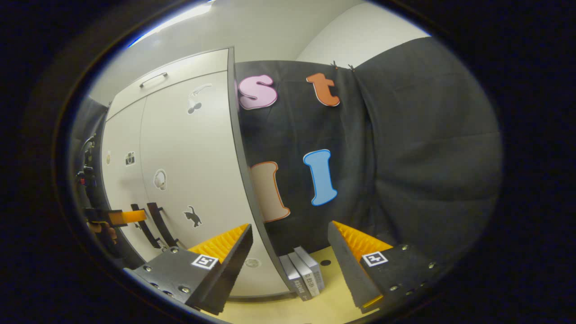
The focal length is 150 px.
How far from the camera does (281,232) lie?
64.9 cm

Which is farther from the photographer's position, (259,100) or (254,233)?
(259,100)

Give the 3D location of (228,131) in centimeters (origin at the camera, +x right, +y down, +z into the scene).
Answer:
(-12.7, -8.2, 28.0)

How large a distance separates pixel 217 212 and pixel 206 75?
386 millimetres

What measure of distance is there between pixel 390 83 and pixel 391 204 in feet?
2.71

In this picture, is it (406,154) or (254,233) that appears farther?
(406,154)

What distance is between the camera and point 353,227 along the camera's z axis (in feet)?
2.50

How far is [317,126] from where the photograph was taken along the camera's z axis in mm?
686

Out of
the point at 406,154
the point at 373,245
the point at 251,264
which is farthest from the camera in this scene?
the point at 406,154

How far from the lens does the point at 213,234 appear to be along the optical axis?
0.851 ft

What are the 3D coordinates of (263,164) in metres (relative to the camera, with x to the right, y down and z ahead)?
(-0.113, -0.002, 0.622)

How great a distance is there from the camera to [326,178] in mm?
698

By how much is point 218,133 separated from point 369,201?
876 millimetres

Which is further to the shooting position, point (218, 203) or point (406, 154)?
point (406, 154)

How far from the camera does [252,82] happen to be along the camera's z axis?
2.007ft

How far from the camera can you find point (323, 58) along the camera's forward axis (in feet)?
4.05

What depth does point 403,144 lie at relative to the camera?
59.0 cm

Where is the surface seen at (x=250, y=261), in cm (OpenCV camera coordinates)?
(-9.8, 27.6, 28.2)

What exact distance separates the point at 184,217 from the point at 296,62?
1029mm

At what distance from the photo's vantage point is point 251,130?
61.2 cm

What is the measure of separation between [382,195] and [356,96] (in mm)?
704

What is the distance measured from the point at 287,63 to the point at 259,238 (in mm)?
984

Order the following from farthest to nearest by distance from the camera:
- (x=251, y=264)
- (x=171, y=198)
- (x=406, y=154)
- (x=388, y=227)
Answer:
1. (x=388, y=227)
2. (x=406, y=154)
3. (x=251, y=264)
4. (x=171, y=198)
